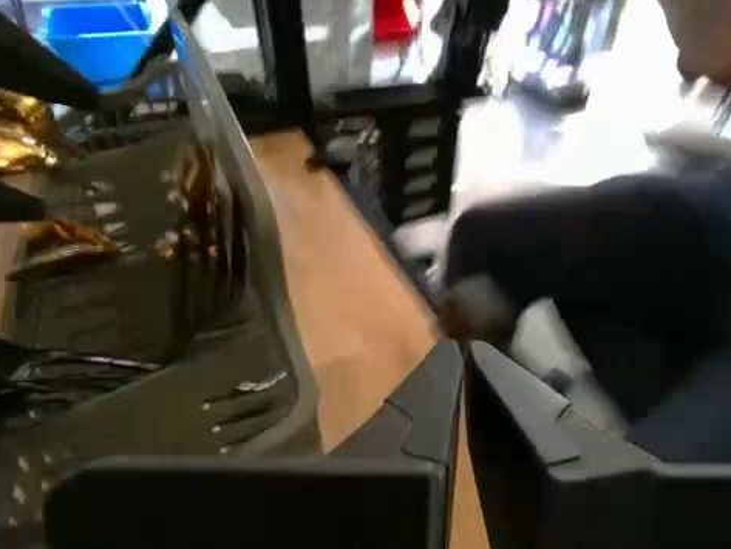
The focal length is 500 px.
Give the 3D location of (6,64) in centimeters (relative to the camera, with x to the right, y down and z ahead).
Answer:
(-12.9, -7.6, 19.4)

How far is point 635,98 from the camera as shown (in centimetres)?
247.0

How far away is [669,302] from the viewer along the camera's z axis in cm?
58.8

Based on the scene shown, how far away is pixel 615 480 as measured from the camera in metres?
0.040

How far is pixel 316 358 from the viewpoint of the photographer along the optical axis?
0.365 metres

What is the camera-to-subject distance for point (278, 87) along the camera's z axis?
2.126ft

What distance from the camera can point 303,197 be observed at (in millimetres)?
549

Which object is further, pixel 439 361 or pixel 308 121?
pixel 308 121

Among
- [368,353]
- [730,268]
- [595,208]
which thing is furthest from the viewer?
[595,208]

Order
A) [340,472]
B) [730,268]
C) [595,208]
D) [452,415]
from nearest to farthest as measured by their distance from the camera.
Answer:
[340,472] → [452,415] → [730,268] → [595,208]

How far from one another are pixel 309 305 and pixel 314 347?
4.7 cm

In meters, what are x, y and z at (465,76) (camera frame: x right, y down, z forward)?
(0.149, -0.293, 0.729)

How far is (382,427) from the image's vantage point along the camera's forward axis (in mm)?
67

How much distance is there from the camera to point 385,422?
0.068 metres

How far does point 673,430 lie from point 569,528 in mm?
493

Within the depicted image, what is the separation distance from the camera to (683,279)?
1.921ft

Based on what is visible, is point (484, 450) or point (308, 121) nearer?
point (484, 450)

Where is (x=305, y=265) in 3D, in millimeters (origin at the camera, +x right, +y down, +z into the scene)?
(-52, -8, 454)

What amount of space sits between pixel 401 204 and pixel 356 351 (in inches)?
18.30

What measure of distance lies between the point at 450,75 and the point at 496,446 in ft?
2.407

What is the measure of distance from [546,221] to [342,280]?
1.159ft

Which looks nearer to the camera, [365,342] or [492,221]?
[365,342]

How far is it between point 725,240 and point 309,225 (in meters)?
0.510
